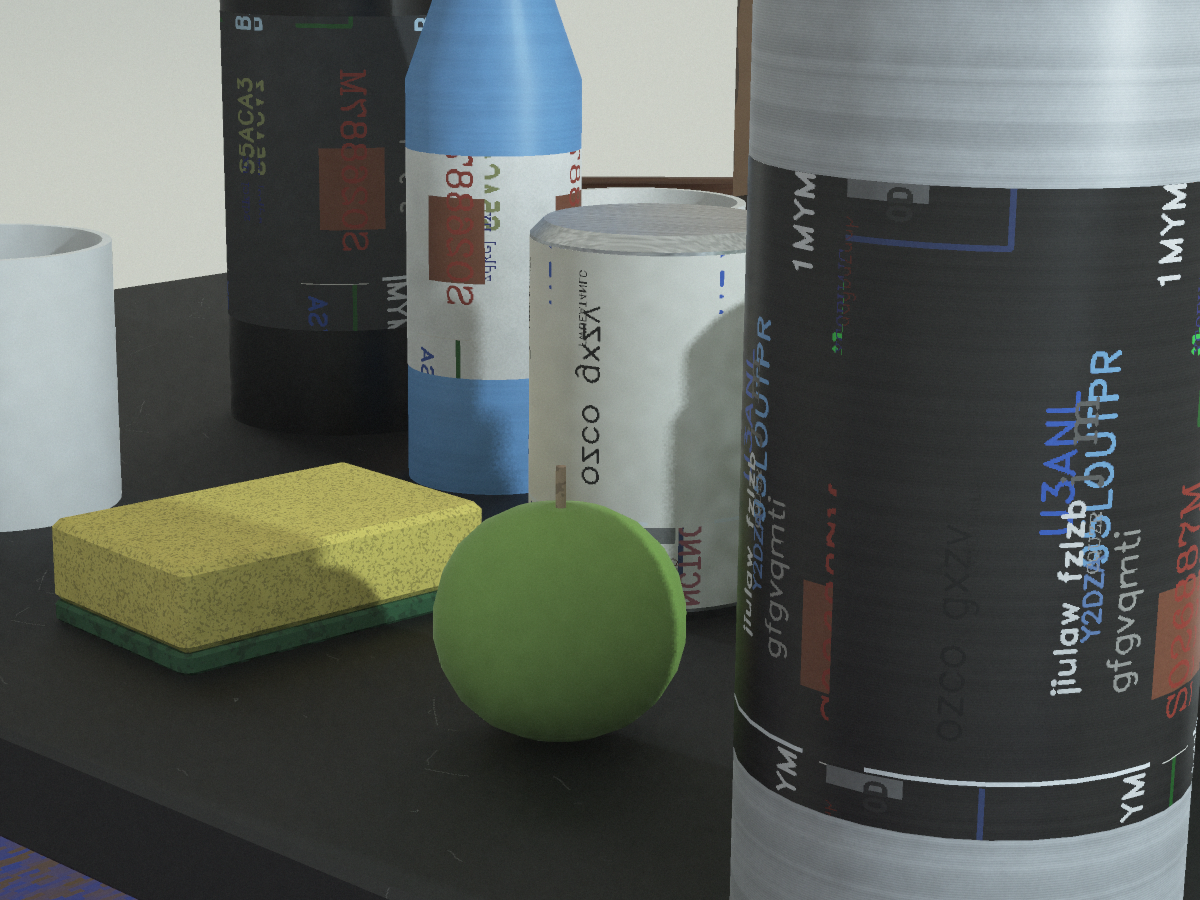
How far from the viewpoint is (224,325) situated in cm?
108.4

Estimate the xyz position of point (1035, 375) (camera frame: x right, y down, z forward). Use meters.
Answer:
(0.073, -0.012, 0.389)

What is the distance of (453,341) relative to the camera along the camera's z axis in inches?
30.72

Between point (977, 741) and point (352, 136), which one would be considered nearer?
point (977, 741)

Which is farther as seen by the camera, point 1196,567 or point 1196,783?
point 1196,783

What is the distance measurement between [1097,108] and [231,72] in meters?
0.534

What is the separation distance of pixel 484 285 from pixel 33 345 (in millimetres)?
148

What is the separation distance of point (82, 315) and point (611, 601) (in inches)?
10.87

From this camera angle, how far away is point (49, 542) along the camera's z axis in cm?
72.8

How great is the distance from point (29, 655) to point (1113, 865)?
321mm

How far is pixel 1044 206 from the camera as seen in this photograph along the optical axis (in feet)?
1.254

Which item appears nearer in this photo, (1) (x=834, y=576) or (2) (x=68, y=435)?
(1) (x=834, y=576)

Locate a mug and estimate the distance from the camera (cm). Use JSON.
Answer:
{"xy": [57, 375], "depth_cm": 73.8}

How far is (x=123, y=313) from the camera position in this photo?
111.1 cm

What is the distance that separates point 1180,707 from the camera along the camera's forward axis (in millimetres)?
421

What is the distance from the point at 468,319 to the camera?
0.777 metres

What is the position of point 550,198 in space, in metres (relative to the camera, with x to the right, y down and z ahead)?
(-0.016, -0.084, 0.774)

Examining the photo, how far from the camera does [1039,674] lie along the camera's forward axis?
0.402m
